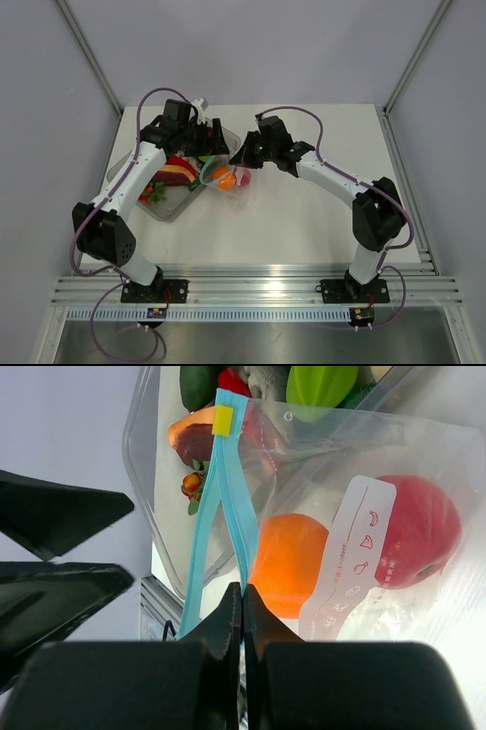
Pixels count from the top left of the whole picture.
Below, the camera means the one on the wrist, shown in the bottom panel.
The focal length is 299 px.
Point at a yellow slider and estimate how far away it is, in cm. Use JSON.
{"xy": [222, 419], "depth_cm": 13.5}
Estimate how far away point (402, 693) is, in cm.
3.1
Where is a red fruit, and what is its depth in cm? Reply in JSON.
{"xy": [418, 540], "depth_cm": 19.7}
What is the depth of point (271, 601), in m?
0.195
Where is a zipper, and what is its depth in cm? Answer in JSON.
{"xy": [241, 537], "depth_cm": 12.9}
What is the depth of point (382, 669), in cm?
3.2
